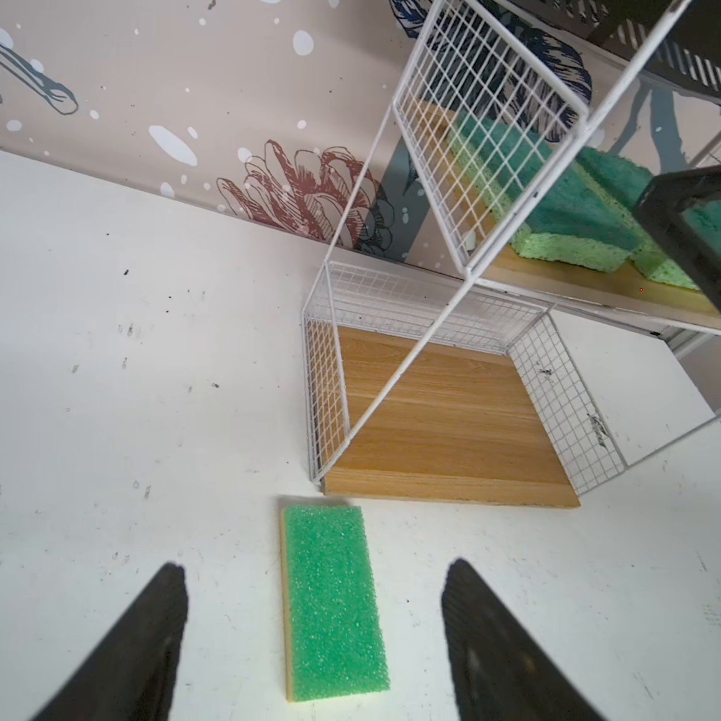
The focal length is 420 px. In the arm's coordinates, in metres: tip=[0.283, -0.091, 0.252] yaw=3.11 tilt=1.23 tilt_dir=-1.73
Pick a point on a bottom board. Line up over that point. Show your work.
Bottom board: pixel (441, 414)
Where the gripper would land: (182, 694)
Error right in the image: about 0.231 m
Error up in the image: about 0.226 m
Image right, in the arm's axes = (cos(yaw), sin(yaw)) = (cos(3.11), sin(3.11)) = (-1.000, 0.032)
Image up, in the arm's axes = (-sin(yaw), cos(yaw)) = (-0.032, -1.000)
Move = error right * image right + error up * image up = 0.231 * (-1.000, 0.032) + 0.226 * (-0.032, -1.000) = (-0.238, -0.219) m
Target = tip + move = (0.283, -0.091) + (-0.238, -0.219) = (0.045, -0.310) m
Distance to move = sqrt((-0.238)^2 + (-0.219)^2) = 0.323 m
Lined up before the move (within 0.02 m)? 0.323 >= 0.02, so no
